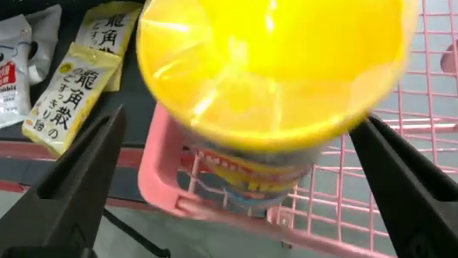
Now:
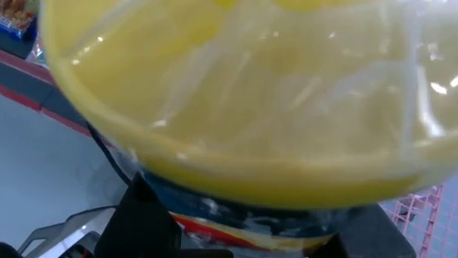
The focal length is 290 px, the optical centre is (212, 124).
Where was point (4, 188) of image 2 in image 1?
out of view
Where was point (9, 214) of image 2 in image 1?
out of view
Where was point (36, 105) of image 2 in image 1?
[17, 187]
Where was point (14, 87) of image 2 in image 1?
out of view
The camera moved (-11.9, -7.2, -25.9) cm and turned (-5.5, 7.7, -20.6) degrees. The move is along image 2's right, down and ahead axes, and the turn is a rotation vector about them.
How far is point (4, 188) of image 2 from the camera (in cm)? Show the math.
Match in image 1: out of view, so can't triangulate
Estimated depth ~ 119.7 cm
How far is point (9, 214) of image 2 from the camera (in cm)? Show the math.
Match in image 1: out of view, so can't triangulate
Estimated depth ~ 116.4 cm
